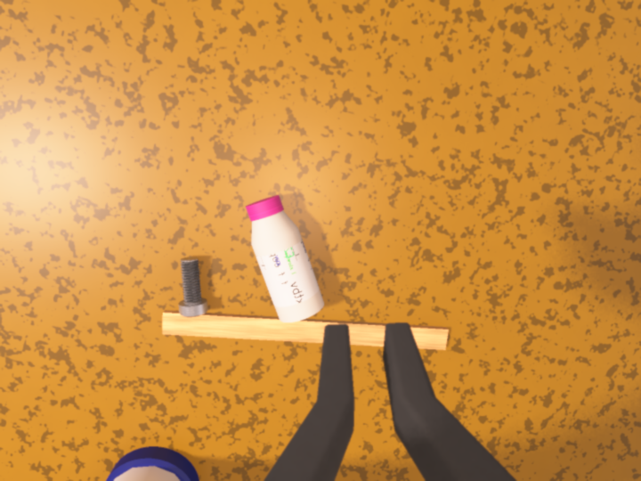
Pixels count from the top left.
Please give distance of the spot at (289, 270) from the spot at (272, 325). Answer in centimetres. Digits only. 7.4
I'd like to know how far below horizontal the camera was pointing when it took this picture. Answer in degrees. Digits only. 78
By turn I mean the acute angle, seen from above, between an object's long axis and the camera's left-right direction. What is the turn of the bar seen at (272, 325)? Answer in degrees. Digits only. 5
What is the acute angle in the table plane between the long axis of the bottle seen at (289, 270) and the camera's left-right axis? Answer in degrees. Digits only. 72
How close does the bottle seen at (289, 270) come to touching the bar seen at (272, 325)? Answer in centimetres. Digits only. 0.9
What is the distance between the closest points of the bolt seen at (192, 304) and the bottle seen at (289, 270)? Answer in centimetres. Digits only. 5.1
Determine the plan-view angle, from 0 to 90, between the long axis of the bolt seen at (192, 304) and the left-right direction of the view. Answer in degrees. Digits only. 89
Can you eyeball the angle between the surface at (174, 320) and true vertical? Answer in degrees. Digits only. 90
